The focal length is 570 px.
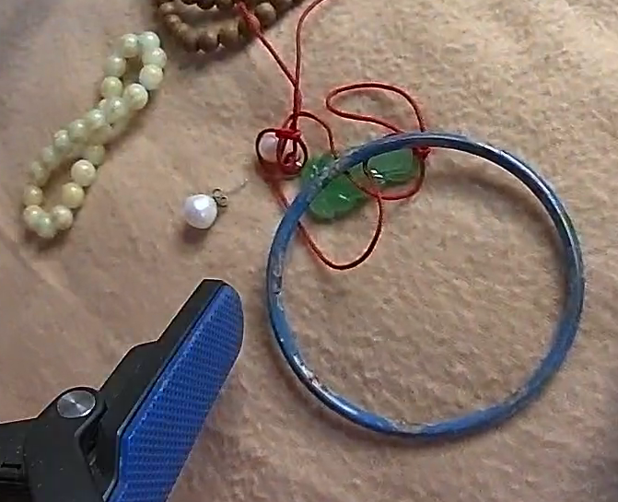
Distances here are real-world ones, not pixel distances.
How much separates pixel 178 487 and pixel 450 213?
99 mm

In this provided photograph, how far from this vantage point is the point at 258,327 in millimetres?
138

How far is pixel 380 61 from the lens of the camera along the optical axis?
0.468ft

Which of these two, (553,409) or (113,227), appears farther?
(113,227)

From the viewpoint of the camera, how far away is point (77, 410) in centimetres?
8.4

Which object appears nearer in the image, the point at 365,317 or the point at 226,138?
the point at 365,317

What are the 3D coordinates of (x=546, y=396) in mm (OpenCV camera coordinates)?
(49, 33, 112)

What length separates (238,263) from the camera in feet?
0.470

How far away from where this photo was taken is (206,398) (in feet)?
0.358

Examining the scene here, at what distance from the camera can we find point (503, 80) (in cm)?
13.0

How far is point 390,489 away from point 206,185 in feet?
0.293

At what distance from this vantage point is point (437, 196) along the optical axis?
13.0 centimetres

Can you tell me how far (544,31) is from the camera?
129 millimetres

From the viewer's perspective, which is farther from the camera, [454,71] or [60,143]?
[60,143]

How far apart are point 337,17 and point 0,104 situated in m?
0.139

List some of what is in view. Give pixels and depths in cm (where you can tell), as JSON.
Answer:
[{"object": "green pendant", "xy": [347, 194], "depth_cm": 13.7}, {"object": "pale yellow bead bracelet", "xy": [99, 134]}, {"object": "blue bangle", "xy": [577, 254]}, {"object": "loose pearl drop", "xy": [198, 209], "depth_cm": 14.4}]

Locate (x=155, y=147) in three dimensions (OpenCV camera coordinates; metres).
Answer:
(-0.046, -0.028, 0.161)

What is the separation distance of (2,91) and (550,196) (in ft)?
0.656
